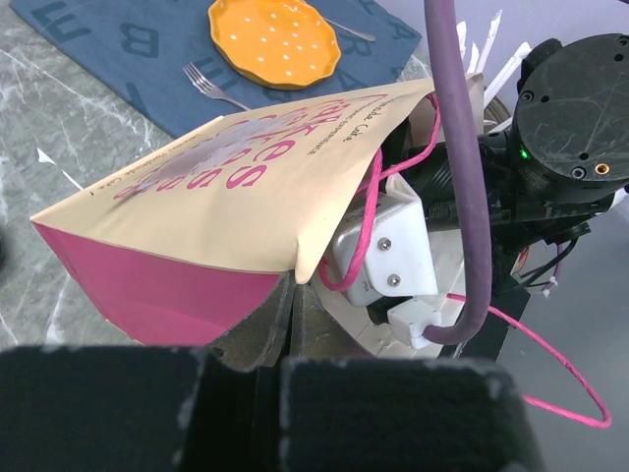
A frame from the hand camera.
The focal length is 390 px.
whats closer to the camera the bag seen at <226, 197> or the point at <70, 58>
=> The bag seen at <226, 197>, I think.
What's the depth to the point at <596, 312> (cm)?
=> Maybe 57.3 cm.
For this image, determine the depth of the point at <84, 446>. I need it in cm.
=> Around 2.9 cm.
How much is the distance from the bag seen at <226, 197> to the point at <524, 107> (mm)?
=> I'd say 129 mm.
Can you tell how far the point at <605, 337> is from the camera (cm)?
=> I'd say 55.6 cm.
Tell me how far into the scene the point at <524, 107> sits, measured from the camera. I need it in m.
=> It's roughly 0.147 m from the lens.
